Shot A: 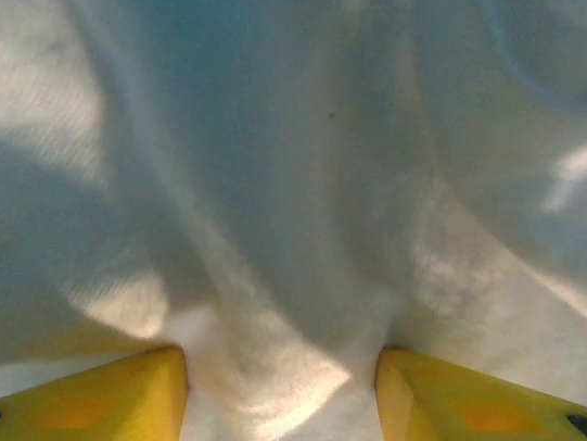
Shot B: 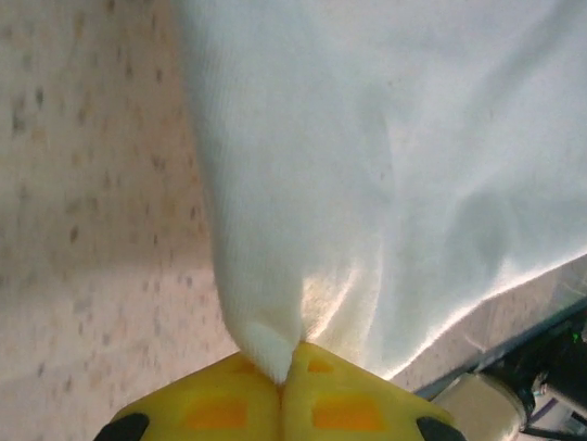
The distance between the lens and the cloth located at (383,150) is 144mm.
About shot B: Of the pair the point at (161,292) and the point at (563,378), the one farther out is the point at (563,378).
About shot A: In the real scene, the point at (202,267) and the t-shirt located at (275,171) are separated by 24mm, point to point.
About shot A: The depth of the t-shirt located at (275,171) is 73mm.
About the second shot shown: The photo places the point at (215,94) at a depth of 89mm.
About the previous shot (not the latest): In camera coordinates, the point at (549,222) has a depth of 83mm.
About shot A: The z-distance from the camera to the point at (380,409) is 92mm.
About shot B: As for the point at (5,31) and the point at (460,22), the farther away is the point at (460,22).
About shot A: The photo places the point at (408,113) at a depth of 69mm.
